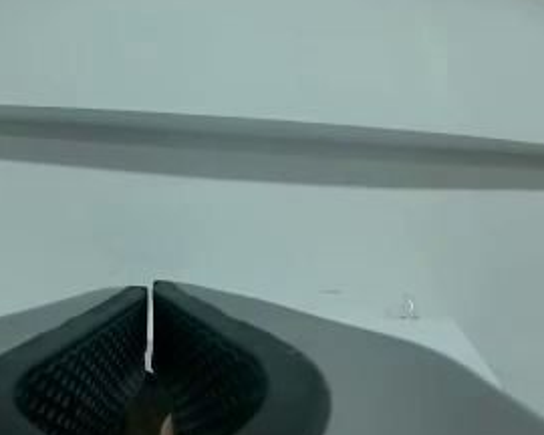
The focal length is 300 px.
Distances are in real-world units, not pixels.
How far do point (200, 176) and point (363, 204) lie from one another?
0.560 meters

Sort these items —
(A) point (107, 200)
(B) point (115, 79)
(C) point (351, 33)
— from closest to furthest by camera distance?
(B) point (115, 79) → (A) point (107, 200) → (C) point (351, 33)

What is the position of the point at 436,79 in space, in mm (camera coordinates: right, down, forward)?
(637, -461, 1082)

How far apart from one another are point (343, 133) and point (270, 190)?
0.300 meters

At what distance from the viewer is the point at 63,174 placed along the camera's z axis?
2.732 ft

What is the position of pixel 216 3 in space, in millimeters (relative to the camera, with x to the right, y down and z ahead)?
(-145, -733, 883)

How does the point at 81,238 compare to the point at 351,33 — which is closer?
the point at 81,238

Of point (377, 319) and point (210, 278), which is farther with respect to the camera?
point (377, 319)

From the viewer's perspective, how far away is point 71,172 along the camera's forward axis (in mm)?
841

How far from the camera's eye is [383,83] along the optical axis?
3.319ft

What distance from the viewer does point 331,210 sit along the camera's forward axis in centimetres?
106.7

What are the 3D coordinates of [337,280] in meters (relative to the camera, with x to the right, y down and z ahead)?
(0.211, 0.202, 1.052)

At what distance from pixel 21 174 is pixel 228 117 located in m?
0.737

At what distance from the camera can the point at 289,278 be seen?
100.9 centimetres

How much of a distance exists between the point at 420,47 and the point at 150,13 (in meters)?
1.024

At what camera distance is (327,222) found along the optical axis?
1.059m

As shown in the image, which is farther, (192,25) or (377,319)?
(377,319)

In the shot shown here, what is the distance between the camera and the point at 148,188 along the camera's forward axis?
0.911 meters

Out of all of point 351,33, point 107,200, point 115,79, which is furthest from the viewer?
point 351,33

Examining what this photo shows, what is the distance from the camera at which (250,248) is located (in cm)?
98.5

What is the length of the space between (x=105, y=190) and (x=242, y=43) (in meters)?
0.665

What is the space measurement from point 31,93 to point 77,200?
0.388 m

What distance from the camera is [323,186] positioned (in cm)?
106.8
